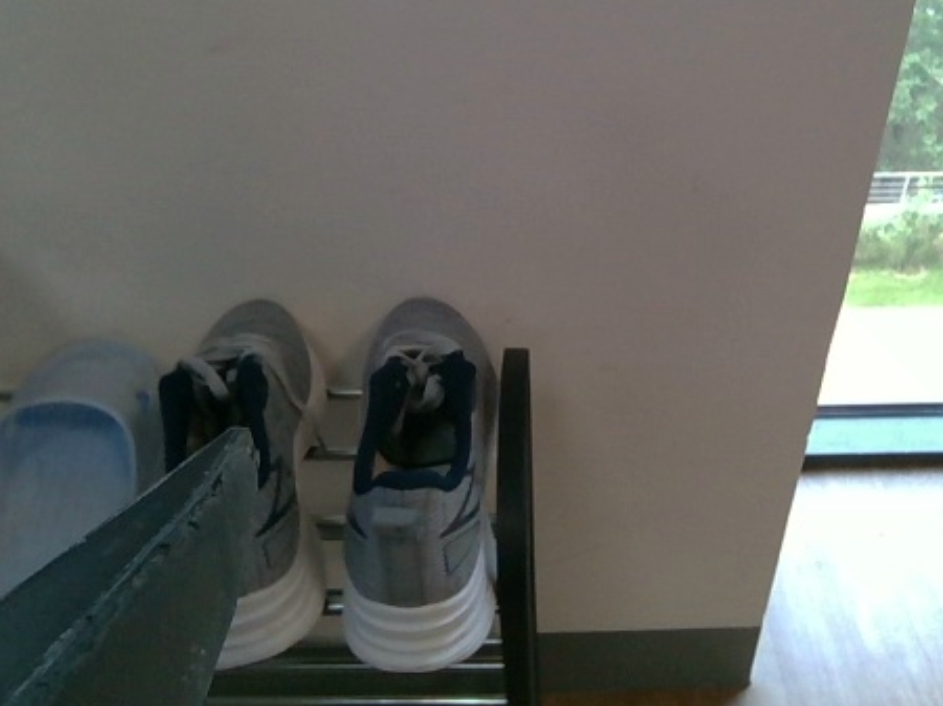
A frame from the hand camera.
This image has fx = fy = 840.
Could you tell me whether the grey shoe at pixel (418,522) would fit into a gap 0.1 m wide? yes
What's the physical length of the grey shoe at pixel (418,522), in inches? 9.2
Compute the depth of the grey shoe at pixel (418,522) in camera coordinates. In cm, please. 45.9
